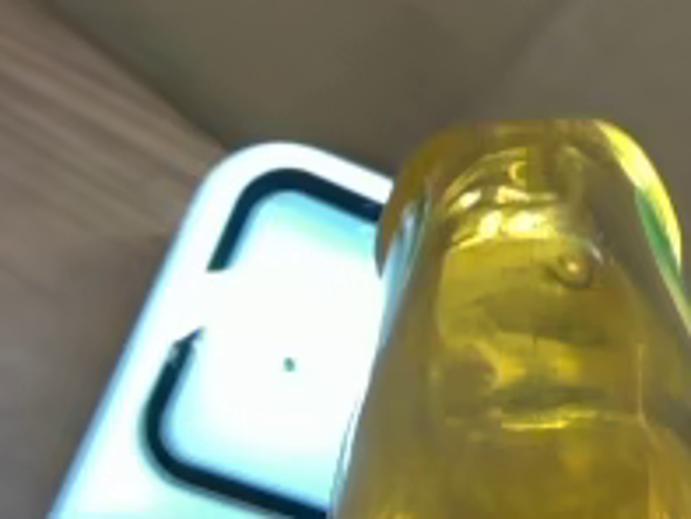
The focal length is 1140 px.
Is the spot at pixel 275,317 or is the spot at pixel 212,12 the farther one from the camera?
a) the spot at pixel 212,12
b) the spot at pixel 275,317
a
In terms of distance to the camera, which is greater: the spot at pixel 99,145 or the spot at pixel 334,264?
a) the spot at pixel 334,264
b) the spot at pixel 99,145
b
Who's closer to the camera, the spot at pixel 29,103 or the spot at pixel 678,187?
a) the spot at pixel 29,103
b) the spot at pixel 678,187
b
